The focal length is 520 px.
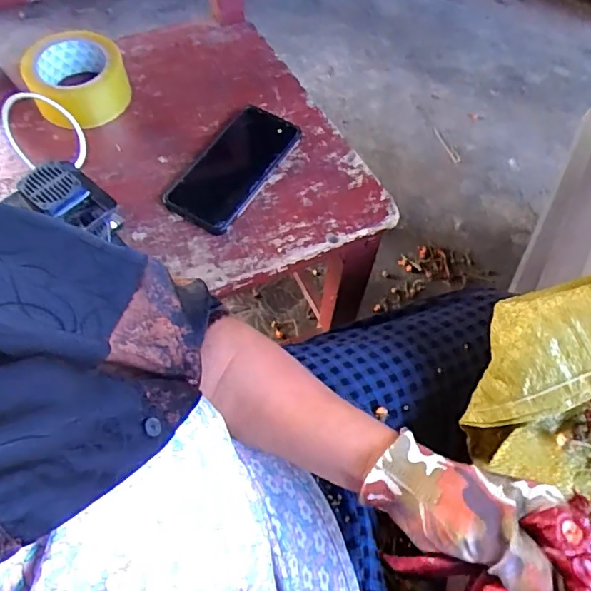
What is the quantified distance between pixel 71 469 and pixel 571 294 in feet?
1.128

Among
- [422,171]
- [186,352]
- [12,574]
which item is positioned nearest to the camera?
[12,574]

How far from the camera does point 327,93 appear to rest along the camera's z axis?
5.138ft

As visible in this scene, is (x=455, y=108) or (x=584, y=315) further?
(x=455, y=108)

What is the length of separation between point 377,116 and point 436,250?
0.547 m

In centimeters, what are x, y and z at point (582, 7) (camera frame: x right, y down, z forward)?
(114.9, -115.5, 206.8)

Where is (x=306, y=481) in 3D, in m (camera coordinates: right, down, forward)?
(0.008, 0.138, 0.382)

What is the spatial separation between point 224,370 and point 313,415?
0.228 ft

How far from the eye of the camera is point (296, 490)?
0.370 meters

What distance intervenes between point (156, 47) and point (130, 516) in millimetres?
673

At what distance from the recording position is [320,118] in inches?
26.27

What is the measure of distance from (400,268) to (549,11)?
155.3cm

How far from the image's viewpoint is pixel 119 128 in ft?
2.078

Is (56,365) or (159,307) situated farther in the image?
(159,307)

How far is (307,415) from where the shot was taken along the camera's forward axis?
34.2 cm

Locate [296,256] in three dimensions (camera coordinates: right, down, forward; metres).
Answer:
(0.001, -0.041, 0.544)

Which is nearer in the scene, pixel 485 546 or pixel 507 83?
pixel 485 546

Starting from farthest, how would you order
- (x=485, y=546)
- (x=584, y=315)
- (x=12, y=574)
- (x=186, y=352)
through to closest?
(x=584, y=315) → (x=186, y=352) → (x=485, y=546) → (x=12, y=574)

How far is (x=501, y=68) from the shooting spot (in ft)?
5.295

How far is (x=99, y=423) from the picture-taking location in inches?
9.35

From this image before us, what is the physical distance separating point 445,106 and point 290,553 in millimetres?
1541

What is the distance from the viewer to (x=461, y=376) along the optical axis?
0.495 m

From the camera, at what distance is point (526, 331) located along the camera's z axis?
1.280 ft
